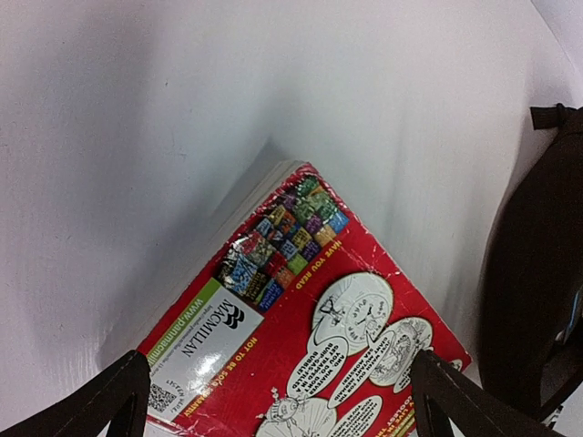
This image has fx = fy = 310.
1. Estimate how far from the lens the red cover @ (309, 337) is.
13.0 cm
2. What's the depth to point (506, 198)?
22.8 cm
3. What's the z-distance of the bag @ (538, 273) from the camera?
18.1 cm
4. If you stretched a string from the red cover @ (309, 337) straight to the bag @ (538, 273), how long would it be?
19.3 cm
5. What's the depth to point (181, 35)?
11.8 cm
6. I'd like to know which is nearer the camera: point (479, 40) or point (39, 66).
Point (39, 66)
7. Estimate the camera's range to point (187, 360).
11.0 cm
